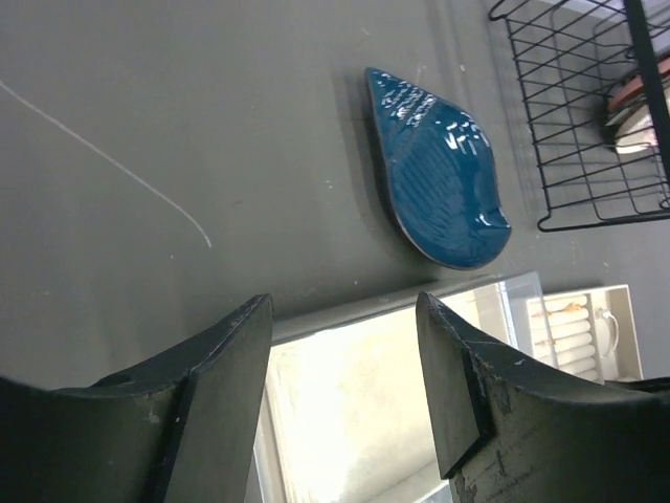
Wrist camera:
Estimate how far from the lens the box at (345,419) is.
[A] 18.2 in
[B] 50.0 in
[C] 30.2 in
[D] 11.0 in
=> D
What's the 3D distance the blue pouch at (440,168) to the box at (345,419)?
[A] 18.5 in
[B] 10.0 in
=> B
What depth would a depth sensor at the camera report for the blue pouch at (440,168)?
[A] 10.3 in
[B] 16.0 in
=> B
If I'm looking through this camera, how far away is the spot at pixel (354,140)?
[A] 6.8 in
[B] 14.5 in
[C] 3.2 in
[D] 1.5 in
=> B
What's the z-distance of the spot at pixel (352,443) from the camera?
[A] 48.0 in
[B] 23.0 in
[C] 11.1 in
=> C
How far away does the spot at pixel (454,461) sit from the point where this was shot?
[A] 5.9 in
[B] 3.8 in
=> B
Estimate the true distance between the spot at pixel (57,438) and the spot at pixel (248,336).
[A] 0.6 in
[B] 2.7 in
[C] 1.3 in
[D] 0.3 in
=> B
